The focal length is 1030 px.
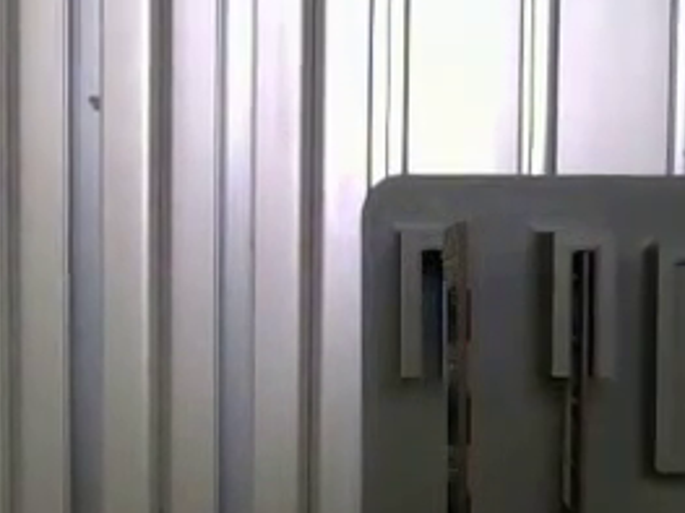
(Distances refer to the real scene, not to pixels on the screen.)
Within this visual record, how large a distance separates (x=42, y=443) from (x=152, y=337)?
4.1 cm

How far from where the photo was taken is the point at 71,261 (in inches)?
10.74

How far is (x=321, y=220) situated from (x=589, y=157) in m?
0.072

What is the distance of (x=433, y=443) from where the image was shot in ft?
0.866

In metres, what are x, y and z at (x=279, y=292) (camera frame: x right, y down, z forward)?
(-0.016, 0.010, 0.270)

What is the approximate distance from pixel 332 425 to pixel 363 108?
3.28 inches

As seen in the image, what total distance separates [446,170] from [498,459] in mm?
76

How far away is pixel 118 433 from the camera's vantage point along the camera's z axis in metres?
0.271

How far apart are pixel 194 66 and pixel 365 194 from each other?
5.5 centimetres

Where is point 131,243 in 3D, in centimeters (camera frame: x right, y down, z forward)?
(-5.5, -0.3, 27.2)

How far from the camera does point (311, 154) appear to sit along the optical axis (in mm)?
271

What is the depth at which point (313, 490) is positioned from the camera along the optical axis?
270 mm

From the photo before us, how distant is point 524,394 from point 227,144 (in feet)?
0.330

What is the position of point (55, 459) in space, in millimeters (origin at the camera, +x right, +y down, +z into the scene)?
(-76, 54, 272)

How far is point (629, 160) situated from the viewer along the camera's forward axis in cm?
26.8

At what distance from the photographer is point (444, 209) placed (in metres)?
0.264

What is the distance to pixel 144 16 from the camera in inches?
10.72

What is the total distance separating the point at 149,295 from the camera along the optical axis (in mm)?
271
